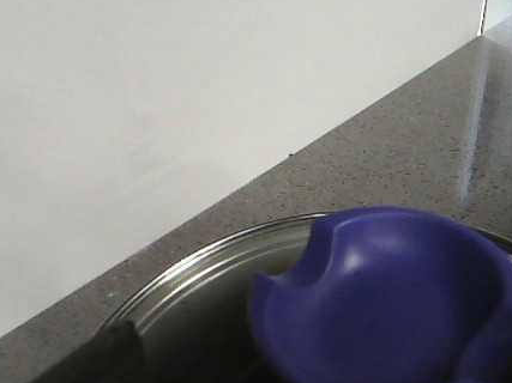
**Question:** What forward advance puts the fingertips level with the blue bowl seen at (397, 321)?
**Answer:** Still 1.6 cm.

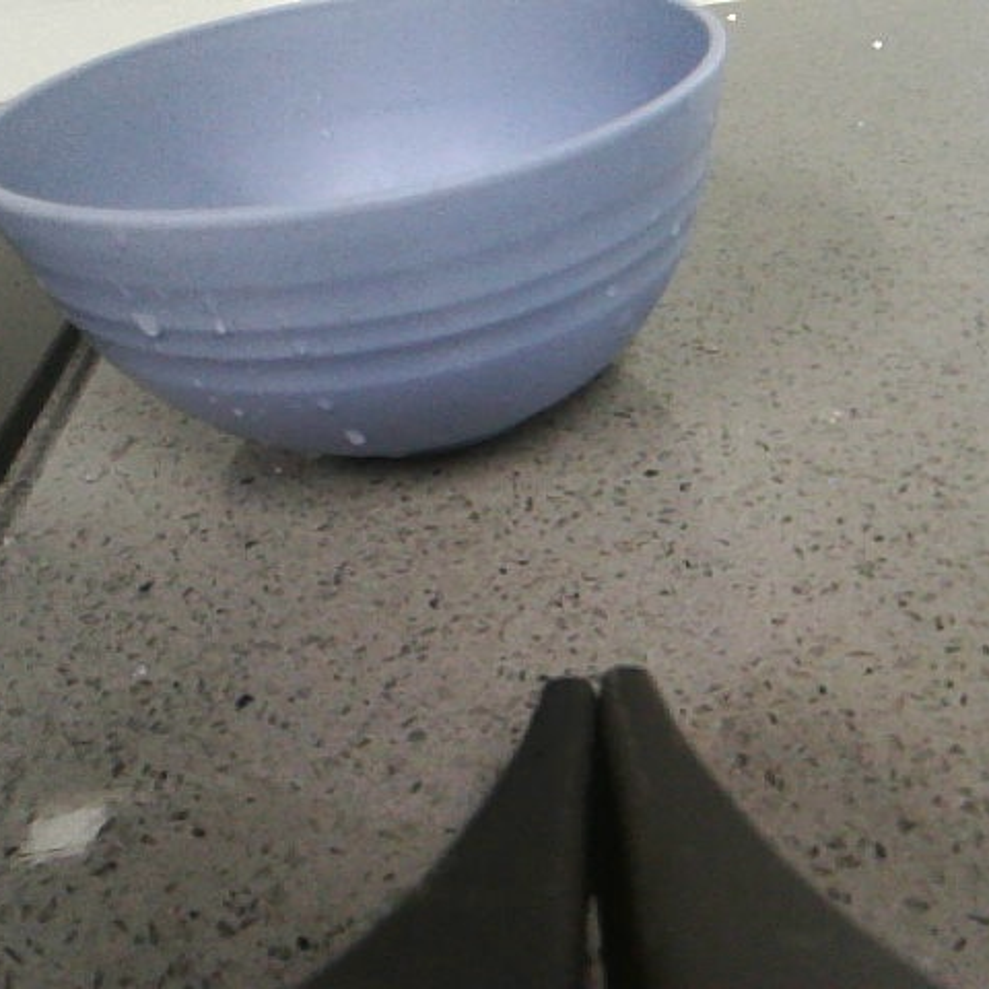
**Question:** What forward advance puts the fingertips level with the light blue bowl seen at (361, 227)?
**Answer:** Still 5.5 cm.

